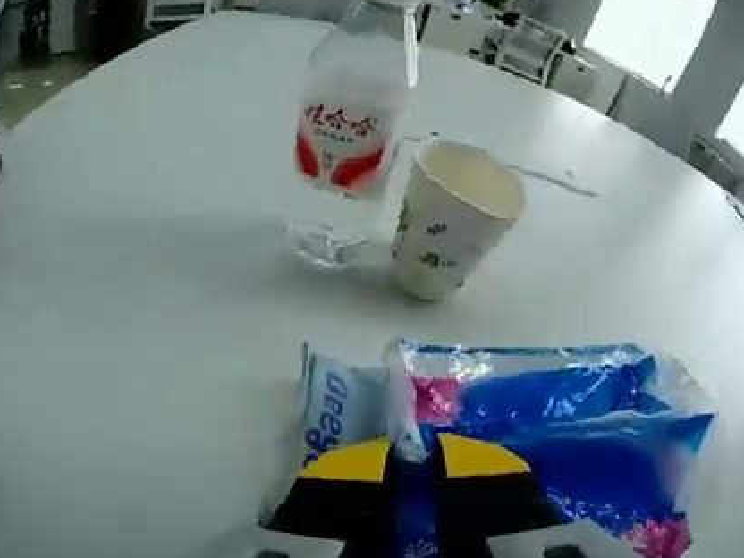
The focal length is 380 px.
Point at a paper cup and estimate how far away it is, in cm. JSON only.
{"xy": [437, 199], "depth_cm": 18.3}
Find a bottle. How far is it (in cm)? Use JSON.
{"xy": [362, 68], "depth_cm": 14.5}
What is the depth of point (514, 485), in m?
0.079
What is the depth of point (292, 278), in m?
0.218
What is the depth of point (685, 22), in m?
2.127
